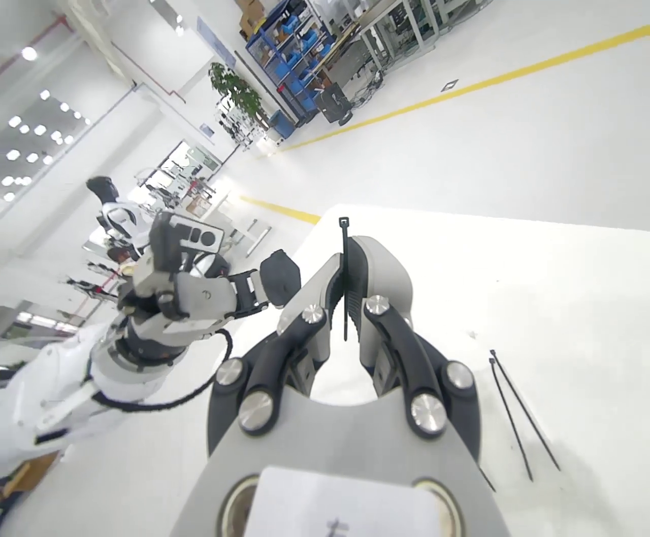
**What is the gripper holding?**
A black zip tie

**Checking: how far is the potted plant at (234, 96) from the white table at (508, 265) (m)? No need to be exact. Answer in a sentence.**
The white table at (508, 265) lies at a distance from the potted plant at (234, 96) of about 5.8 metres.

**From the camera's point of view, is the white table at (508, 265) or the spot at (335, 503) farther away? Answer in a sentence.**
Of the spot at (335, 503) and the white table at (508, 265), the one with the larger depth is the white table.

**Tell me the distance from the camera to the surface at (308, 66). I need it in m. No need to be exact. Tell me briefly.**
The surface at (308, 66) is at a depth of 4.0 metres.

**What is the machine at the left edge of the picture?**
It is a white and grey robot arm.

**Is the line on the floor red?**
No, it's yellow

